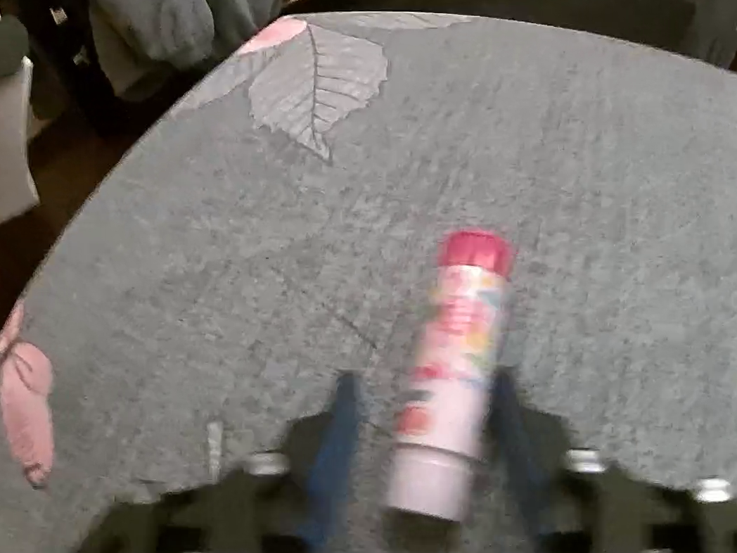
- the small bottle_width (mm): 21
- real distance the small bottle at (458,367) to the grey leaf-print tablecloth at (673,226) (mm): 115
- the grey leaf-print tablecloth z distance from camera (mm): 159
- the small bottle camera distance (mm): 110
